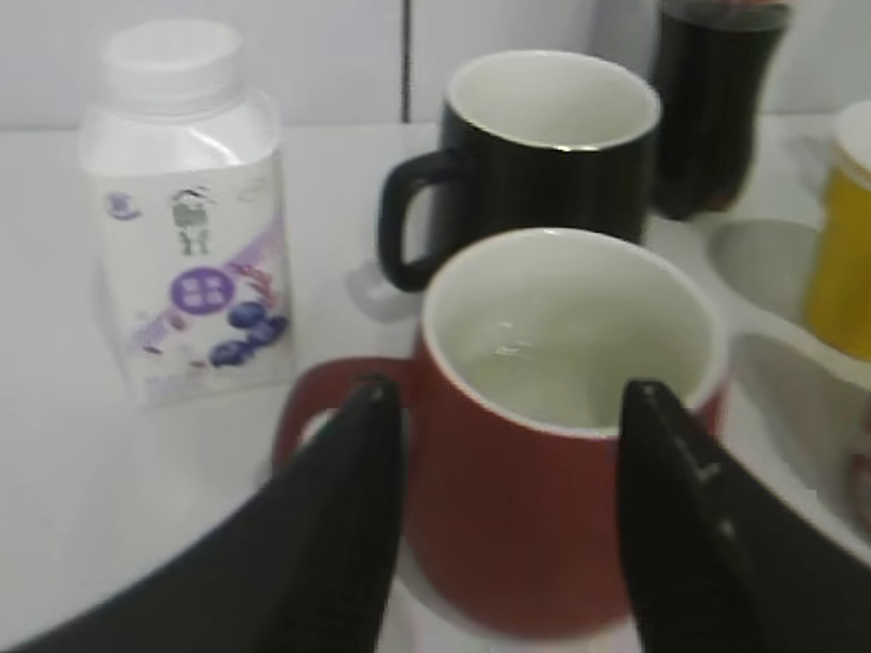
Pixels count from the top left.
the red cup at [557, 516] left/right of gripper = Right.
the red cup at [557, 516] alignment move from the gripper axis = Right 1.2 cm / down 5.1 cm.
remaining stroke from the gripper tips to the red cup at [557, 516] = 4.9 cm.
